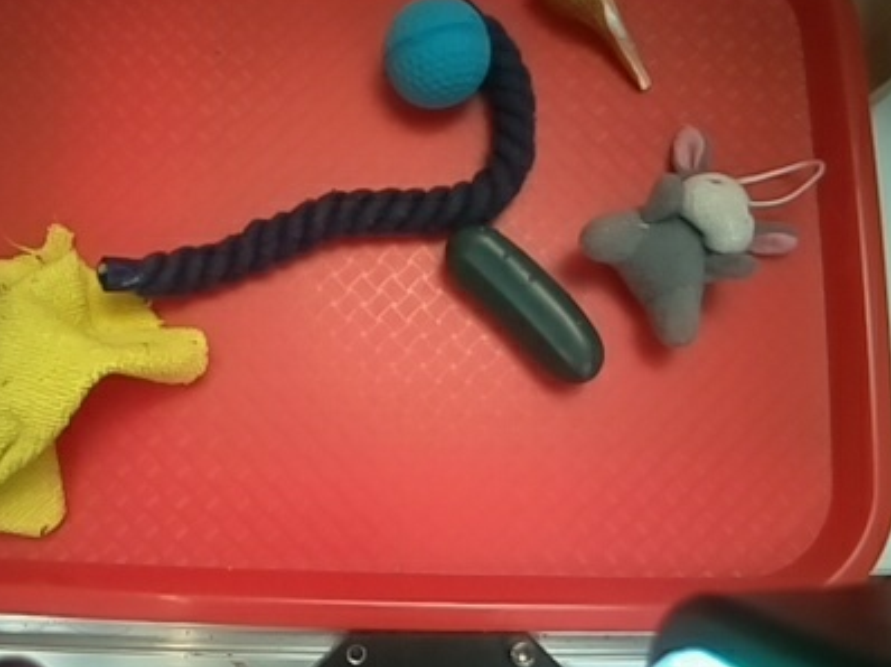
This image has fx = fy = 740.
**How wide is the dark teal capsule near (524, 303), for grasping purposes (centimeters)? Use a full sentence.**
Side to side, the width of the dark teal capsule near (524, 303) is about 2.4cm.

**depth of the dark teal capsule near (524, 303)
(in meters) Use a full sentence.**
The dark teal capsule near (524, 303) has a depth from the camera of 0.270m.

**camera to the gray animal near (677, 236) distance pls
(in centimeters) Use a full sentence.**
The gray animal near (677, 236) lies at roughly 26.4cm from the camera.

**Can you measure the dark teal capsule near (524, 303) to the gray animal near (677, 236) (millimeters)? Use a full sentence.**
A straight line from the dark teal capsule near (524, 303) to the gray animal near (677, 236) would be 60mm long.

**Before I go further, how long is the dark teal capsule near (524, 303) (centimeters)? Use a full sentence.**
The length of the dark teal capsule near (524, 303) is about 7.2cm.

